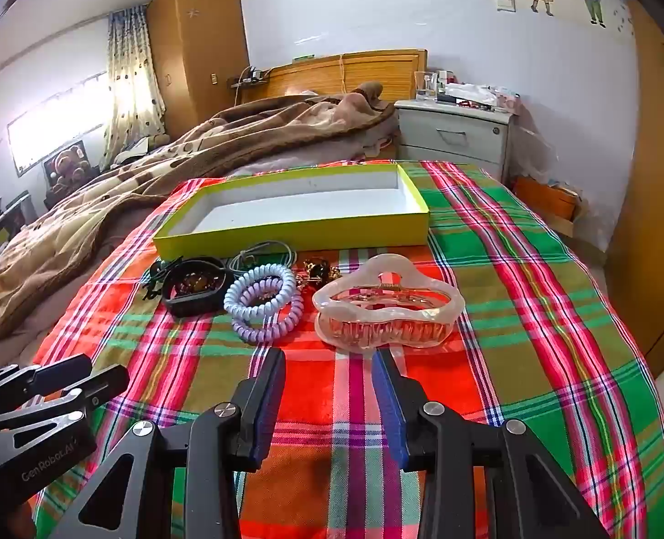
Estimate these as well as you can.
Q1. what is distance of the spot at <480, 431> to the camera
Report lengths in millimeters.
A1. Somewhere near 67 mm.

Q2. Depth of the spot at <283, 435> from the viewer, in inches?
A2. 4.9 in, roughly.

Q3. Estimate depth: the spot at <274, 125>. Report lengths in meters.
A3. The depth is 1.083 m.

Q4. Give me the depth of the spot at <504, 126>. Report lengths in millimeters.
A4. Approximately 671 mm.

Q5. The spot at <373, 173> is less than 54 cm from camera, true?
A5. Yep

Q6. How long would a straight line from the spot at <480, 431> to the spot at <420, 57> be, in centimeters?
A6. Approximately 144.1 cm.

